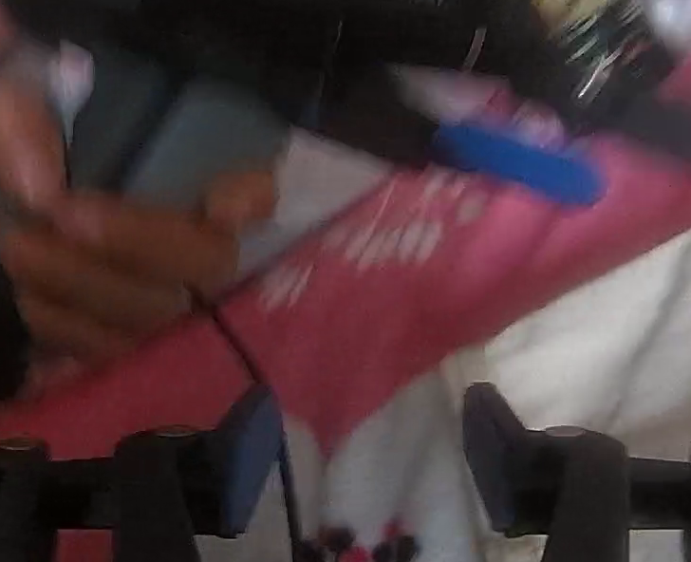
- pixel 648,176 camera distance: 0.274 m
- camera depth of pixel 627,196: 0.276 m
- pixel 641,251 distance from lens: 0.256 m
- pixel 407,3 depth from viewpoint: 0.139 m
